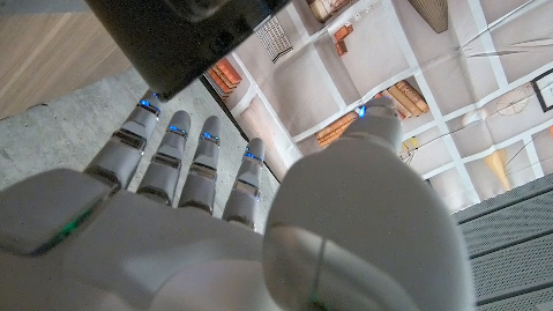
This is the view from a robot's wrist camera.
From the camera, how far is the surface at [92, 79]? Tell me briefly.
Answer:
0.448m from the camera.
Checking: how far is the surface at [387, 1] from my camera right now? Tell me briefly.
Answer:
Maybe 0.630m.
What is the distance between the camera and the surface at [0, 72]? Tell me briefly.
Answer:
Close to 0.207m.
How far is the surface at [291, 121] from where the picture was taken? Tell me briefly.
Answer:
0.770m, roughly.
